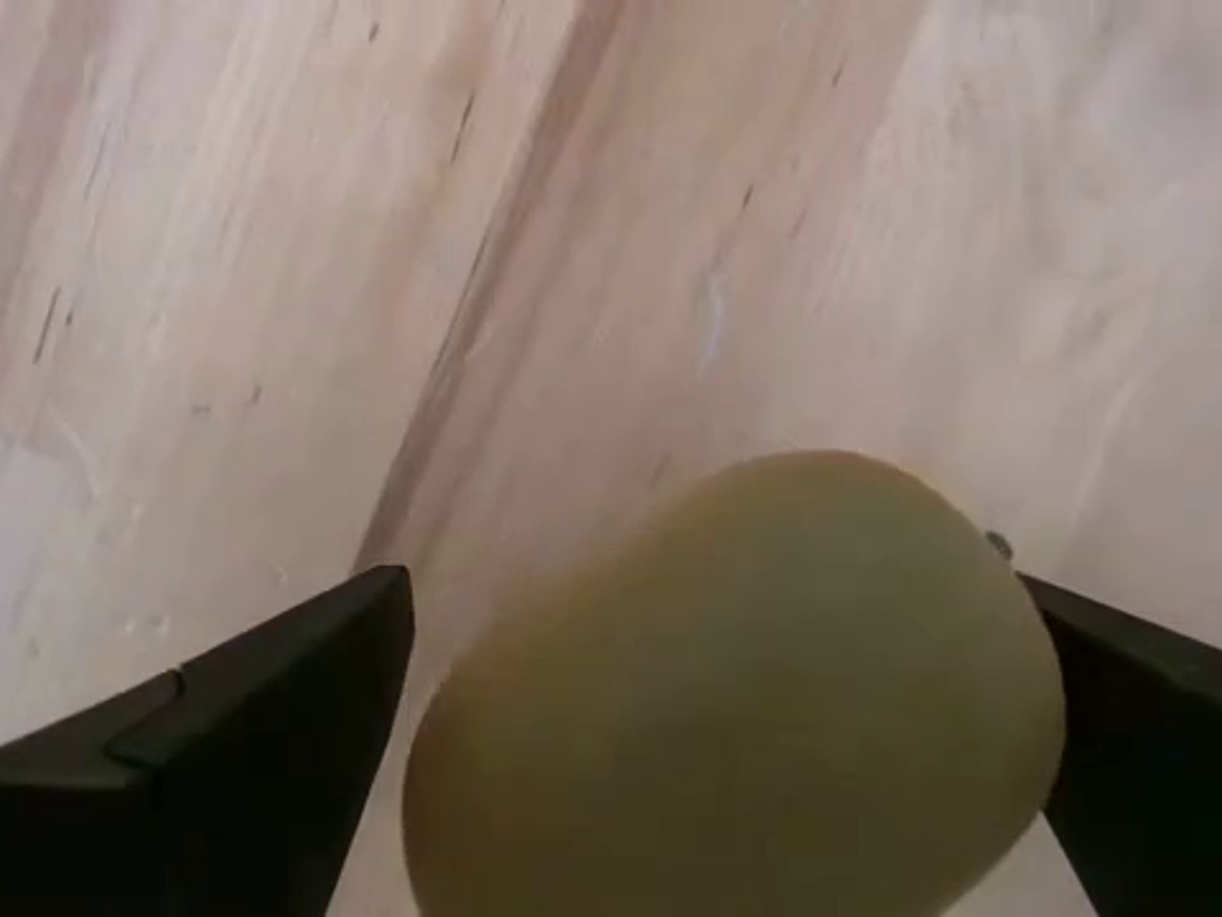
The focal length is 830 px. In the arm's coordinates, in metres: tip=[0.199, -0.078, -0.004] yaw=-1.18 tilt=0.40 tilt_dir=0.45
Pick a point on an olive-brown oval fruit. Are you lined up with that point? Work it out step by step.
Olive-brown oval fruit: at (747, 729)
Where the gripper would land: (696, 611)
Error right in the image: about 0.003 m
Error up in the image: about -0.008 m
Image right, in the arm's axes = (cos(yaw), sin(yaw)) = (cos(-1.18), sin(-1.18)) = (0.381, -0.925)
Image up, in the arm's axes = (-sin(yaw), cos(yaw)) = (0.925, 0.381)
Move = error right * image right + error up * image up = 0.003 * (0.381, -0.925) + (-0.008) * (0.925, 0.381) = (-0.006, -0.006) m
Target = tip + move = (0.199, -0.078) + (-0.006, -0.006) = (0.193, -0.084) m
Distance to move = sqrt((-0.006)^2 + (-0.006)^2) = 0.008 m
Lined up (within 0.02 m)? 0.008 < 0.02, so yes
